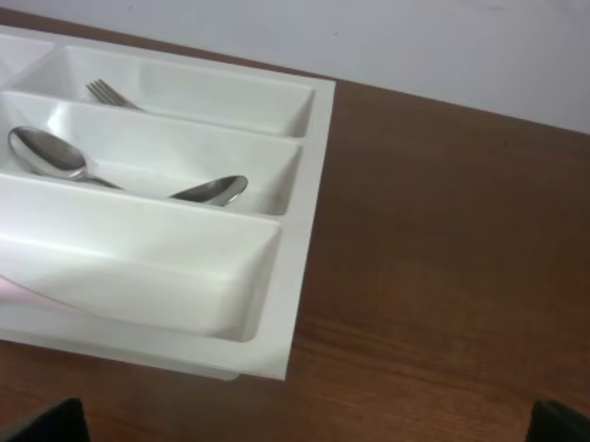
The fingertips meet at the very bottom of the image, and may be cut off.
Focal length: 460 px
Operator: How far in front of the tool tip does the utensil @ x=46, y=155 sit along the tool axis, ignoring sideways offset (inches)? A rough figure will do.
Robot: 11 in.
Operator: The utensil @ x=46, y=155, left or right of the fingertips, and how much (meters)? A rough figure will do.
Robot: Estimate: 0.20 m left.
